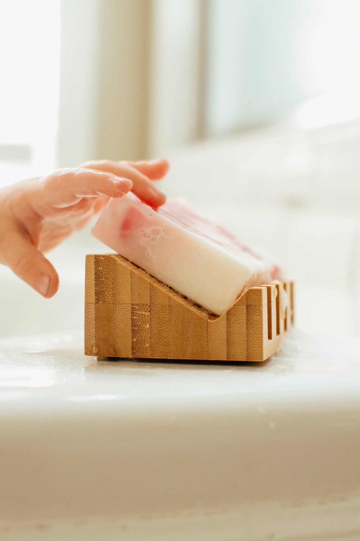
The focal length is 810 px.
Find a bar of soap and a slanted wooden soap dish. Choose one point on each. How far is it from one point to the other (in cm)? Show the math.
Bar of soap: at (184, 250), depth ≈ 36.1 cm
Slanted wooden soap dish: at (175, 317), depth ≈ 35.8 cm
Gap in the image plane ≈ 3.0 cm
Depth gap = 36.1 - 35.8 = 0.3 cm
Straight-line distance = √(gap in the image plane² + depth gap²) = √(3.0² + 0.3²) = 3.0 cm
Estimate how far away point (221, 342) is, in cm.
35.4
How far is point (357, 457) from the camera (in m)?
0.303
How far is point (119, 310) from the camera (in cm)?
36.5
